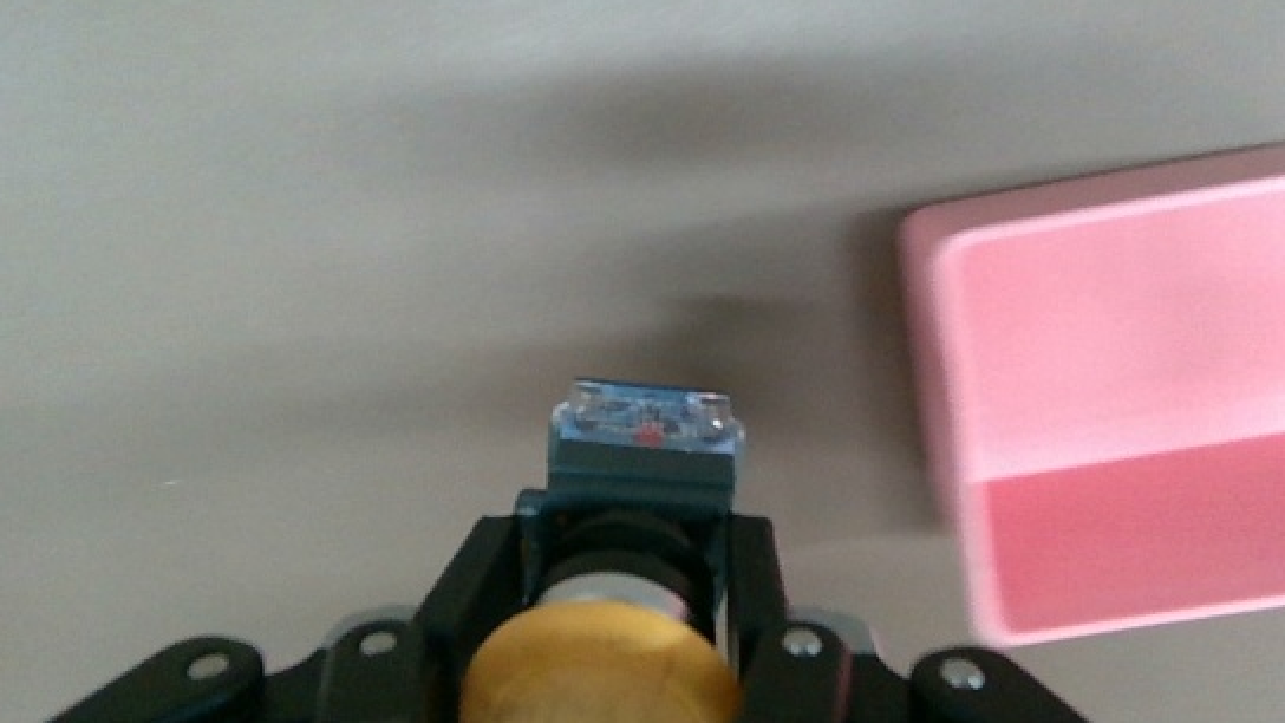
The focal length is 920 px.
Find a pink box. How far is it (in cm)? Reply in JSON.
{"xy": [1177, 360], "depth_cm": 28.8}
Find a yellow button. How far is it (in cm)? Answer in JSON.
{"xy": [594, 702], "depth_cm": 11.6}
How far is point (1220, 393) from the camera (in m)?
0.290
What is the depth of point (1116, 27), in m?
0.269
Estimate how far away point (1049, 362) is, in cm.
28.7
